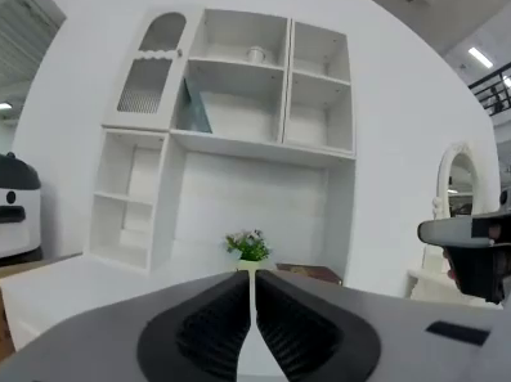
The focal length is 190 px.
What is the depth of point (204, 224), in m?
0.85
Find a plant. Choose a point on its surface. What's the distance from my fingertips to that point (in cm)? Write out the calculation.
Where the fingertips would meet: pixel (266, 265), depth ≈ 11.0 cm
Plant: pixel (251, 246), depth ≈ 65.1 cm
Ahead = object depth − fingertip depth = 65.1 − 11.0 = 54.1 cm
Right of the fingertips ≈ -1.3 cm
Down from the fingertips ≈ 19.1 cm
Straight-line distance = √(ahead² + right² + down²) = √(54.1² + (-1.3)² + 19.1²) = 57.4 cm
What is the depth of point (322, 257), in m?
0.83
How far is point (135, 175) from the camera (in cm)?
84.8
